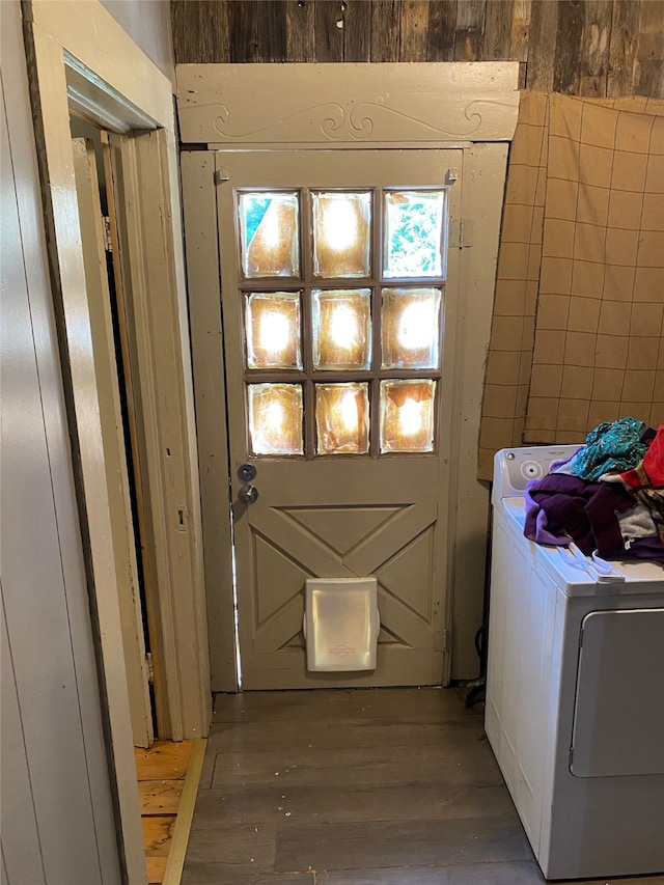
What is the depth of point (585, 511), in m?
1.687
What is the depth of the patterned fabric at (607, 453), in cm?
174.3
